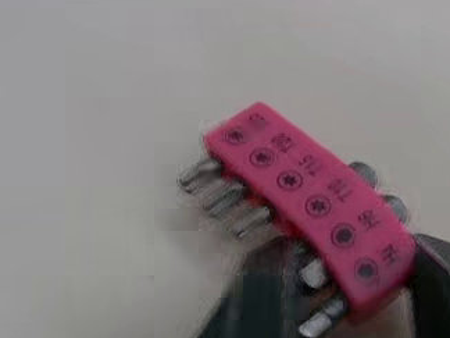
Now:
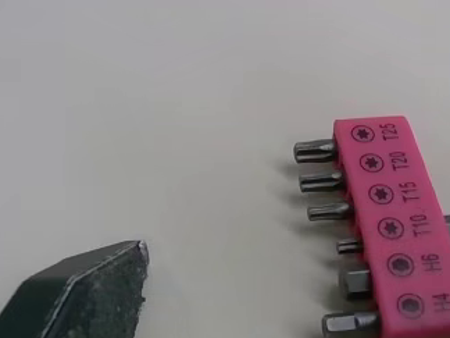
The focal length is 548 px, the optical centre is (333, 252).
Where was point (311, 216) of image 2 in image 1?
moved
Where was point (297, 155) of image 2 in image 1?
moved
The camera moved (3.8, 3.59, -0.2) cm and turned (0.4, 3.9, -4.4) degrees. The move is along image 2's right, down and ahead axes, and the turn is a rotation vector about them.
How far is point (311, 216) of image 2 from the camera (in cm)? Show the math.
Same point in image 1: it moved, so can't triangulate
Depth by eye ≈ 10.5 cm
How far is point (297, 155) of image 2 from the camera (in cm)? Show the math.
Same point in image 1: it moved, so can't triangulate
Depth by eye ≈ 11.0 cm
